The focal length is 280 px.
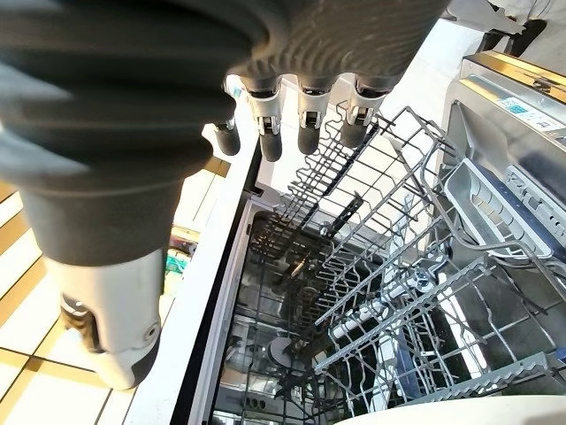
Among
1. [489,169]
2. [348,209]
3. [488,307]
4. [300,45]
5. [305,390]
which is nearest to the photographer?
[300,45]

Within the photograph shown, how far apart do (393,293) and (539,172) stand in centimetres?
19.2

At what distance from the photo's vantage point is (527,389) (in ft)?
0.56

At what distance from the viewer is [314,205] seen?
0.52 meters

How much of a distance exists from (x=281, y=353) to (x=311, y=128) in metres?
0.38

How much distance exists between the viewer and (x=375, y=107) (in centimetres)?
14.1

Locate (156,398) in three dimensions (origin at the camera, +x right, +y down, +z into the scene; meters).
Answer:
(-0.097, 0.148, 0.240)

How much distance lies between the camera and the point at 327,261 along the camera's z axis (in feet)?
1.75

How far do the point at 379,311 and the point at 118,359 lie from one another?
364mm

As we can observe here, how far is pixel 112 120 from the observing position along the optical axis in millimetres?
46

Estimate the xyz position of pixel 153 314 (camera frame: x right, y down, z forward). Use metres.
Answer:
(-0.031, 0.023, 0.074)

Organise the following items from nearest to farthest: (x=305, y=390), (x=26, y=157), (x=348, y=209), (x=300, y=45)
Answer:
(x=26, y=157)
(x=300, y=45)
(x=305, y=390)
(x=348, y=209)

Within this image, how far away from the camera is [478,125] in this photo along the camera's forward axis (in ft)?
1.15

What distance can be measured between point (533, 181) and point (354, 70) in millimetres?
288

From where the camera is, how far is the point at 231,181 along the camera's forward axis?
1.652 feet

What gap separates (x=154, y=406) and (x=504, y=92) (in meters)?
0.49

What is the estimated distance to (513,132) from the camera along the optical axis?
11.50 inches

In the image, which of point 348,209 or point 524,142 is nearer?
point 524,142

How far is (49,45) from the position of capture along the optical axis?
39 mm

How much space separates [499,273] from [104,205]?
1.024 feet

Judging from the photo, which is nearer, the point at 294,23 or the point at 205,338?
the point at 294,23

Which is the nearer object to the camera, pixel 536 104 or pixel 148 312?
pixel 148 312

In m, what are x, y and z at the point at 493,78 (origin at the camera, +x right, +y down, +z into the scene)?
(0.276, -0.182, 0.343)
